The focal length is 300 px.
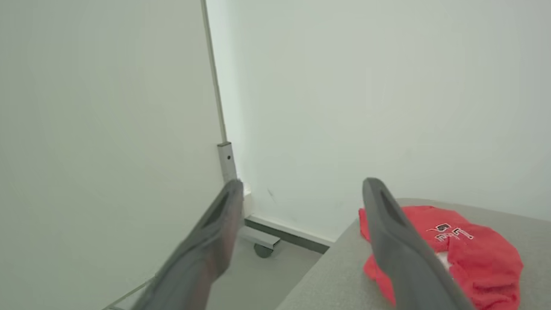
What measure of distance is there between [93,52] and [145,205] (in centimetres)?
36.7

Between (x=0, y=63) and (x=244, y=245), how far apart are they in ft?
2.452

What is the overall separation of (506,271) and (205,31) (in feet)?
2.833

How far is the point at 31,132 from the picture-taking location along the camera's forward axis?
0.573 metres

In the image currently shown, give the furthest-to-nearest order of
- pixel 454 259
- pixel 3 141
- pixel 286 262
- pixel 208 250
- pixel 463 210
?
pixel 286 262 > pixel 3 141 > pixel 463 210 > pixel 454 259 > pixel 208 250

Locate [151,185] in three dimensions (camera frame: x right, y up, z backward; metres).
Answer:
(-0.319, -0.081, -0.775)

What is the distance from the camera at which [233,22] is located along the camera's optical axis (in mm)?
908

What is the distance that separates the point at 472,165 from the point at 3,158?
2.983ft

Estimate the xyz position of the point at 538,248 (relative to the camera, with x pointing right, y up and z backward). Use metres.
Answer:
(0.349, -0.124, -0.344)

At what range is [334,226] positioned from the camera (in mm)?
844

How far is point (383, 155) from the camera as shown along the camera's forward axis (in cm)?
70.9

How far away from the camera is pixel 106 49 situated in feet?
2.177

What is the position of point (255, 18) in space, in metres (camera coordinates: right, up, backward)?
(-0.054, 0.381, -0.856)

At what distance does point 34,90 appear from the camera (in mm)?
571

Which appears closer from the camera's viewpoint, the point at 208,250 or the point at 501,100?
the point at 208,250

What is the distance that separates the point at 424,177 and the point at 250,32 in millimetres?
621

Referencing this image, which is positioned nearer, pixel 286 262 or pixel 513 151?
pixel 513 151

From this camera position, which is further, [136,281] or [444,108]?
[136,281]

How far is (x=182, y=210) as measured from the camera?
2.802 feet

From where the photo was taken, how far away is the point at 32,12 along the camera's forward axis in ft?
1.830

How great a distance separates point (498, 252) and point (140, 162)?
0.741m

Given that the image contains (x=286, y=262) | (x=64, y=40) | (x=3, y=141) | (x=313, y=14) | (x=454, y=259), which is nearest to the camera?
(x=454, y=259)

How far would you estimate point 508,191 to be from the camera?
1.838 ft
